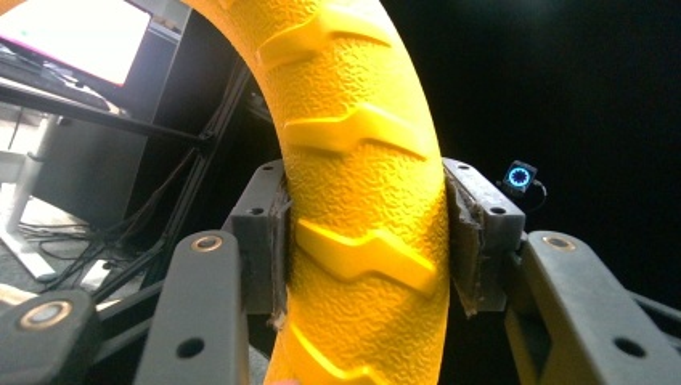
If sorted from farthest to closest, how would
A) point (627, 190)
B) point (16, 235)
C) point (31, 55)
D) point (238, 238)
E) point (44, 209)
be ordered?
1. point (44, 209)
2. point (16, 235)
3. point (31, 55)
4. point (627, 190)
5. point (238, 238)

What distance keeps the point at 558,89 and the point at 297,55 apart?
1.110 m

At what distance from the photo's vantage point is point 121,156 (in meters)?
1.594

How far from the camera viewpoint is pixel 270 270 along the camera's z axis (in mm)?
78

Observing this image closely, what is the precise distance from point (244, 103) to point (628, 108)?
1265 mm

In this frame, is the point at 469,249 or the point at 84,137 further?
the point at 84,137

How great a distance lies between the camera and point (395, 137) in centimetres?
8.2

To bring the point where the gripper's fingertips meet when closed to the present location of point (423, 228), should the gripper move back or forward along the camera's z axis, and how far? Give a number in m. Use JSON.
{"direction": "back", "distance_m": 0.030}

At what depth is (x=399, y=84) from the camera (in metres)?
0.085

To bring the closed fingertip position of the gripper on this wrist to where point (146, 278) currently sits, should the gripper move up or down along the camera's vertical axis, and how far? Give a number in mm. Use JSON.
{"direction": "down", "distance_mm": 363}

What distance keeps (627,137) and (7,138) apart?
2.325 meters

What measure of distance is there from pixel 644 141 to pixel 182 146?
1591 millimetres

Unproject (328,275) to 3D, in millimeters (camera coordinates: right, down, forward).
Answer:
(-3, 19, 81)

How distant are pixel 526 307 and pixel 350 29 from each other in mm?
73

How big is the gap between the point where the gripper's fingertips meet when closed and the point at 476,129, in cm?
104.5

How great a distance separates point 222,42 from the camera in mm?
1424

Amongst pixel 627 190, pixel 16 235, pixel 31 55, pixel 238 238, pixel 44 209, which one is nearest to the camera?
pixel 238 238

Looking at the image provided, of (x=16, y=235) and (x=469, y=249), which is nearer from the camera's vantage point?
(x=469, y=249)

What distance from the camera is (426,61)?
109.4 cm

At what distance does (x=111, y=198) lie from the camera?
164.5cm

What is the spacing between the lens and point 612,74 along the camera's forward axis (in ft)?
3.016

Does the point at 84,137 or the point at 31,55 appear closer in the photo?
the point at 31,55

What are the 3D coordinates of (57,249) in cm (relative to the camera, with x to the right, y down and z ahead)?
(-131.1, 26.2, 159.7)

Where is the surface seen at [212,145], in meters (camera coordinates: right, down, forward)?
(-0.522, -0.195, 1.422)

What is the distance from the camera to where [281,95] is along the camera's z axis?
0.292 ft

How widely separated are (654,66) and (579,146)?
25.2cm

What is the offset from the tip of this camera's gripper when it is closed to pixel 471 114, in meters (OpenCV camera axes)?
(0.388, -0.246, 0.945)
